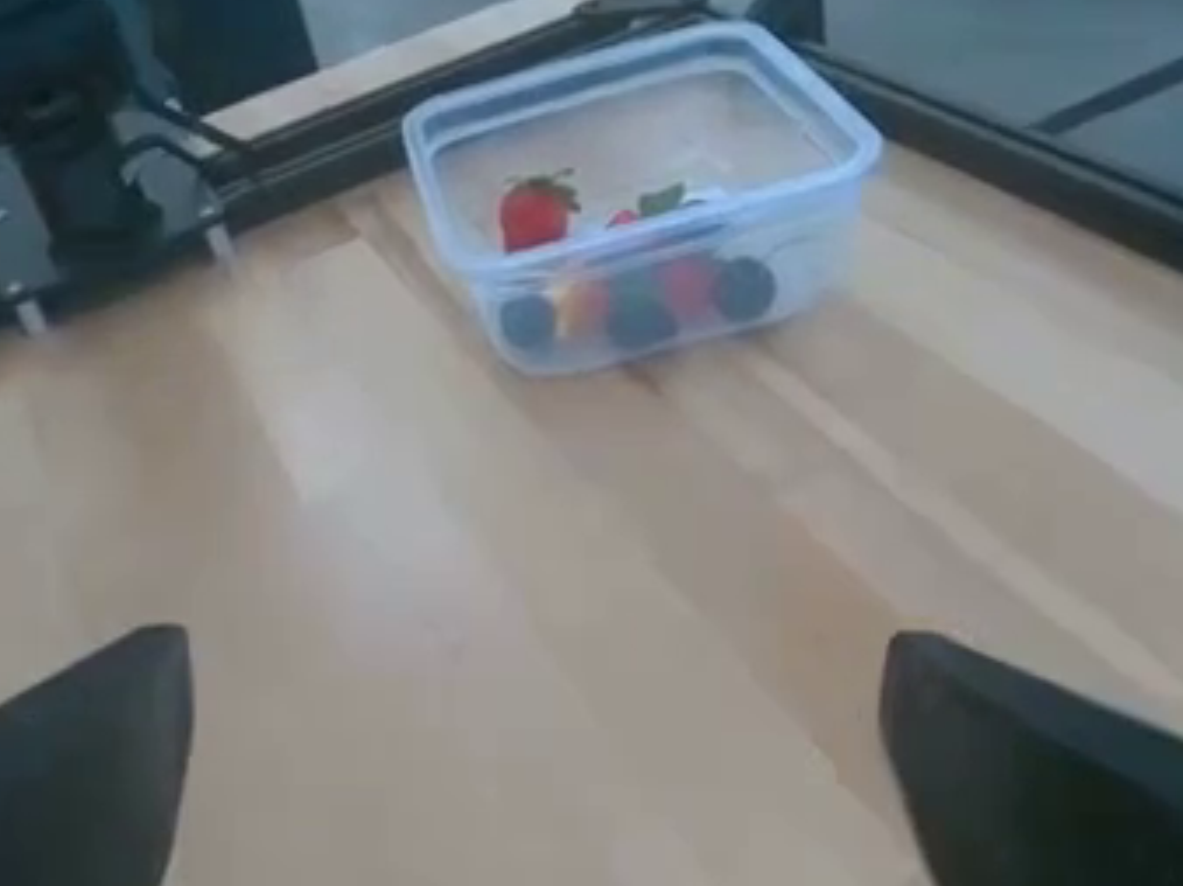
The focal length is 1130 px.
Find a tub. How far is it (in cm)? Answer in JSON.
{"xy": [649, 183], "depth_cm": 54.4}
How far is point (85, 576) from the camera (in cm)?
44.4
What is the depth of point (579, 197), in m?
0.550
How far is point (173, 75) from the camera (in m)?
2.470
